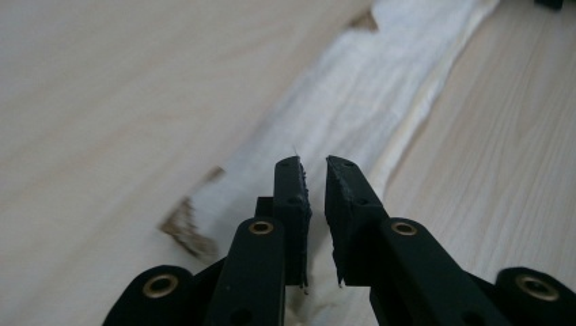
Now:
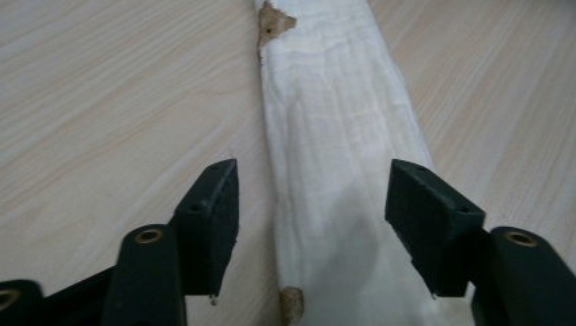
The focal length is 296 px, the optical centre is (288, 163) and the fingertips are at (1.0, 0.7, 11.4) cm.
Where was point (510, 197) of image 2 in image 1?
[431, 210]
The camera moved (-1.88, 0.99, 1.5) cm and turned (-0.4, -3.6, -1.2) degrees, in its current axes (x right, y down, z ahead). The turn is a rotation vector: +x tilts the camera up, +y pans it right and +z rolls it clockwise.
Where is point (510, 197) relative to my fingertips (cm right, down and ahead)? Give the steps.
Match in image 1: (431, 210)
Lens distortion: small
Corrected for the turn = (431, 210) rotated by (0.4, 3.6, 1.2) degrees = (453, 213)
Disparity in x = 453 − 510 = -57 px
Pixels from centre = 453 − 288 = 165 px
Depth = (focal length × move right − pixels from centre × move ahead) / disparity = (296 × (-1.88) − 165 × 1.5) / (-57) = (-556.48 − 247.5) / (-57) = -803.98 / (-57) = 14.1 cm
Right of the camera = (x − centre x) × depth / focal length = (510 − 288) × 14.1 / 296 = 10.6 cm
Down from the camera = (y − centre y) × depth / focal length = (197 − 163) × 14.1 / 296 = 1.6 cm
From the fingertips = (right, down, depth) − fingertips = (10.6, 1.6, 14.1) − (1.0, 0.7, 11.4) = (9.6, 0.9, 2.7) cm
If I closed now, would that point be between the fingertips? no
